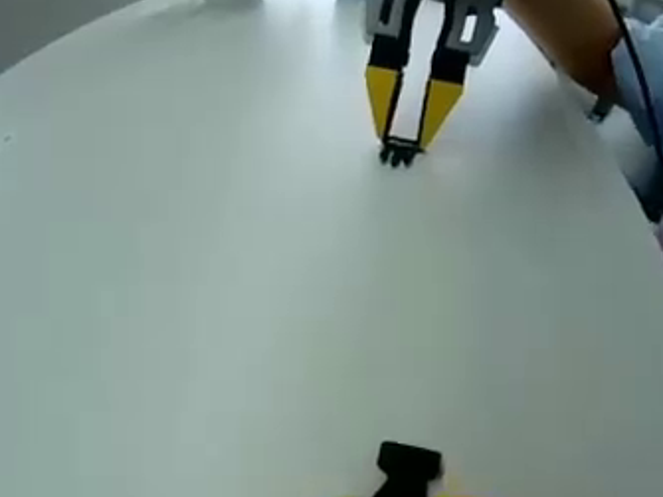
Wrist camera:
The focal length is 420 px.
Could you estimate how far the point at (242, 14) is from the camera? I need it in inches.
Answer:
I'd estimate 24.8 inches.
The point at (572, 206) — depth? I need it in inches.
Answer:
Its depth is about 8.7 inches.
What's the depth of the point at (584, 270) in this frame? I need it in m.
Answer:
Roughly 0.183 meters from the viewpoint.
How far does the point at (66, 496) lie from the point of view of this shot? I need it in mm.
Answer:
It's roughly 114 millimeters from the lens.
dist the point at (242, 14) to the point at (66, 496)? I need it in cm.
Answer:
Estimated: 71.1 centimeters.
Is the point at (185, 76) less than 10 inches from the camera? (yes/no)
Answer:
no
